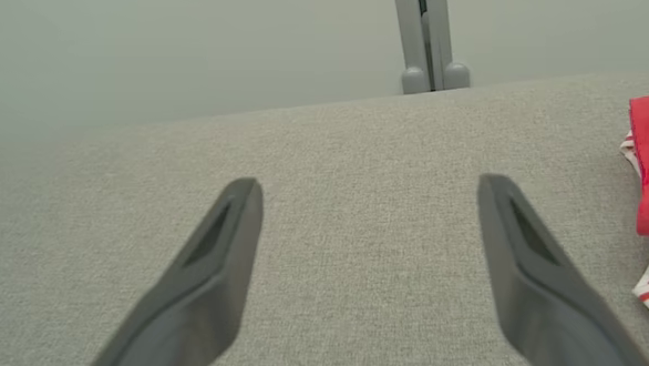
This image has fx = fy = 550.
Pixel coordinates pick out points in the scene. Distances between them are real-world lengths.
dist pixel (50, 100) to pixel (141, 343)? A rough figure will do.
around 45 in
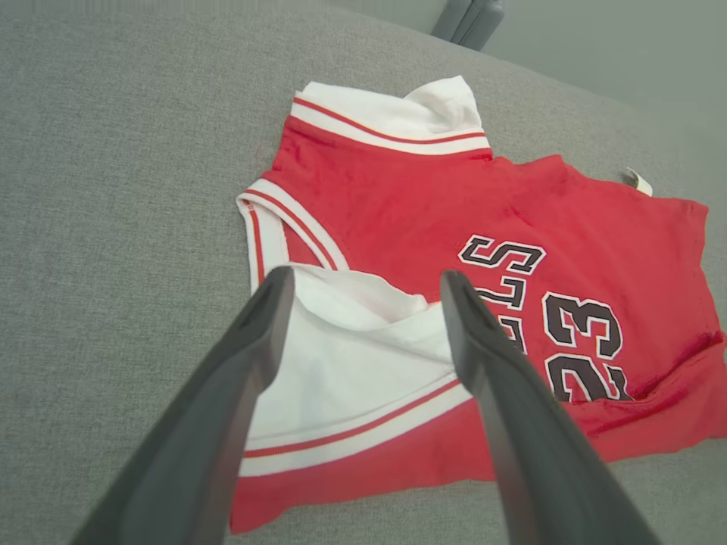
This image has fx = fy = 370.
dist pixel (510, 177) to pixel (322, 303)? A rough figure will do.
around 7 in
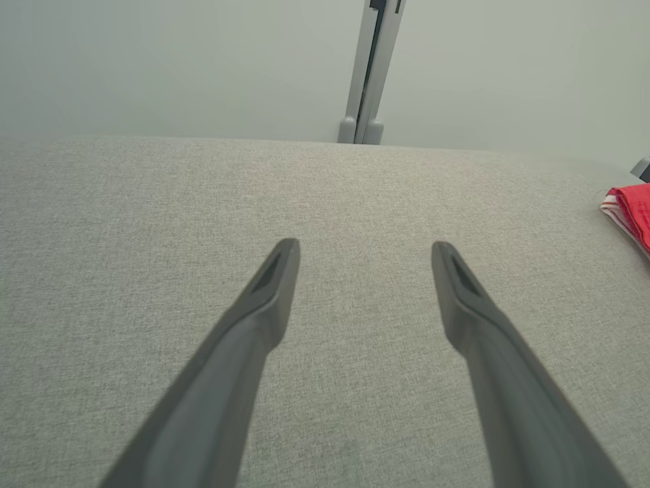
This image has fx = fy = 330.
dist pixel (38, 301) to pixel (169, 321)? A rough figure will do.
around 3 in
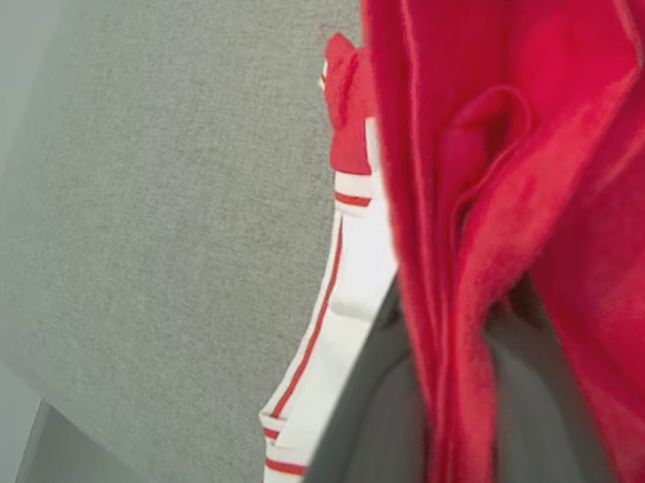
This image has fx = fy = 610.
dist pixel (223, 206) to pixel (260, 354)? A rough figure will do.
around 3 in
